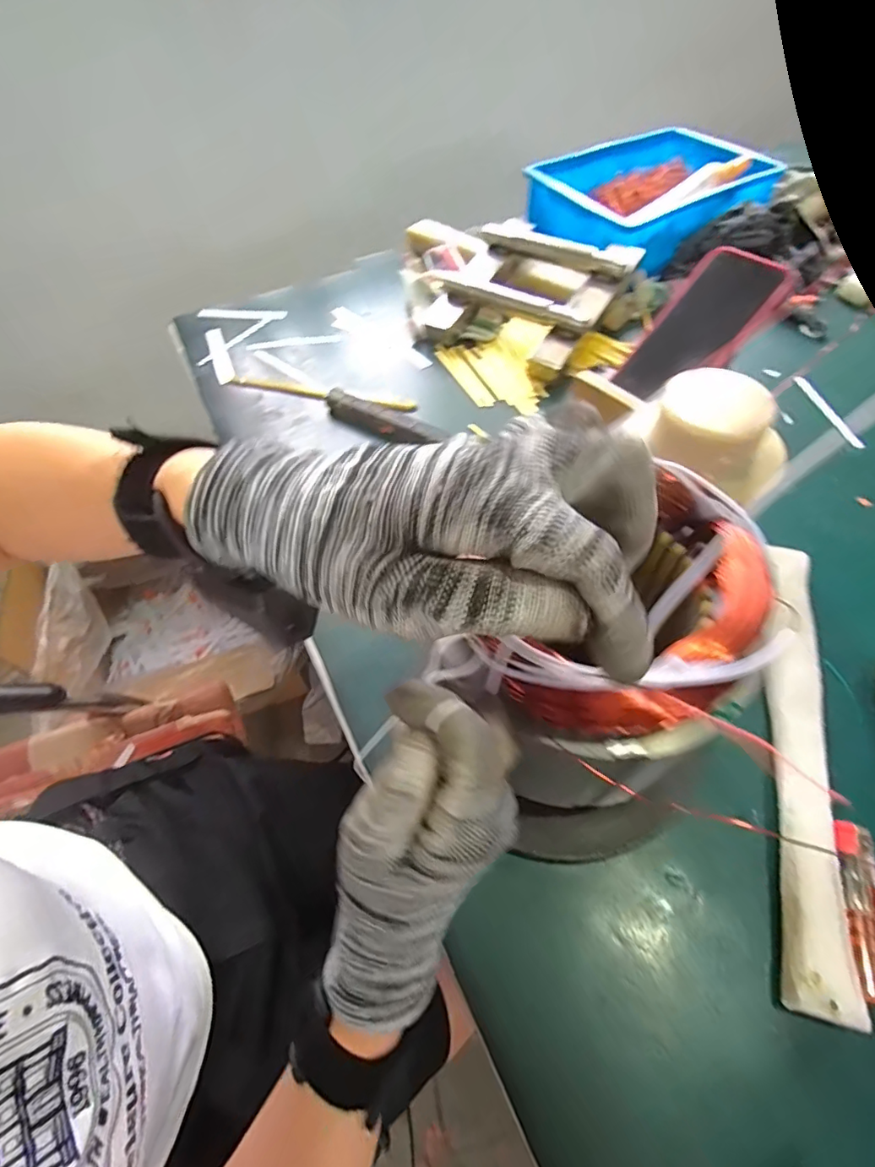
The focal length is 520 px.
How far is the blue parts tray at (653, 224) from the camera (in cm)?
69.8
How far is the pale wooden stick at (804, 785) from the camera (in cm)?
33.8
